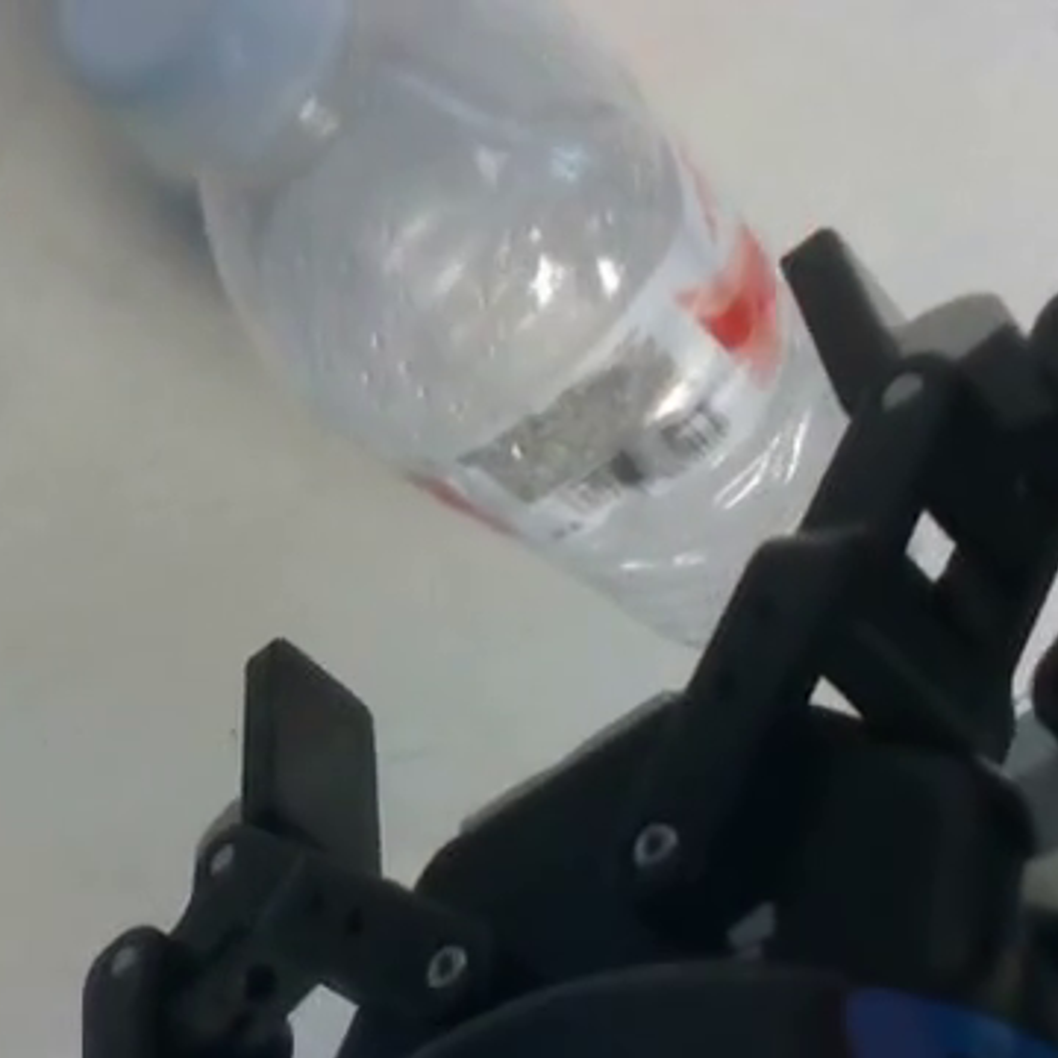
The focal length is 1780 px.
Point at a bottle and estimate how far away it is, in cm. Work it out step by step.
Location: (489, 251)
Edge pixels: (296, 386), (647, 115)
Size in the image = √((647 - 296)² + (386 - 115)²) = 443 px
Physical size ≈ 5.9 cm
Distance from the camera = focal length · physical size / size in the image = 1780 · 5.9 / 443 = 23.7 cm
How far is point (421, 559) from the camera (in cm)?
41.3
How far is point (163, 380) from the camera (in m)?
0.320
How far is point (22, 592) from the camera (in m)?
0.363
